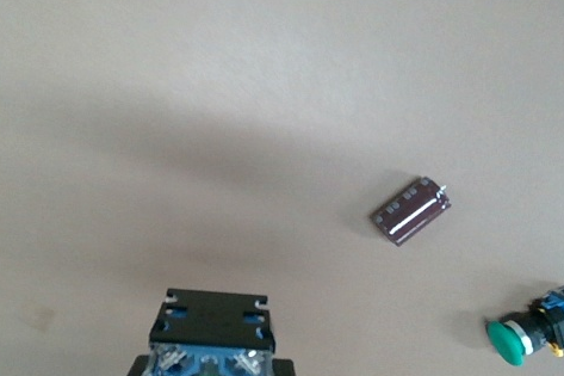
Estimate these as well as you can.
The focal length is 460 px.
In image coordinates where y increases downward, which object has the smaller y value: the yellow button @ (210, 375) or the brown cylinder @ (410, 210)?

The brown cylinder.

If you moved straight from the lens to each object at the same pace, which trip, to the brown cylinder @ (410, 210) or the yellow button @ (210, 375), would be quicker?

The yellow button.

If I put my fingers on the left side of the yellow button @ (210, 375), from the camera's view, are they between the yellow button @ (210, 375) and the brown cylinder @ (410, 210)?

No.

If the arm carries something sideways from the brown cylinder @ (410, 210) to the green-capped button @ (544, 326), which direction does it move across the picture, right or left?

Right.

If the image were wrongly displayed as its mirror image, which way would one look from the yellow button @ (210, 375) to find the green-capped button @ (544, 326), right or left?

Left.

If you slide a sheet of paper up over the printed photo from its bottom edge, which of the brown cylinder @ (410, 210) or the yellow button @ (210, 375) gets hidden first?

The yellow button.

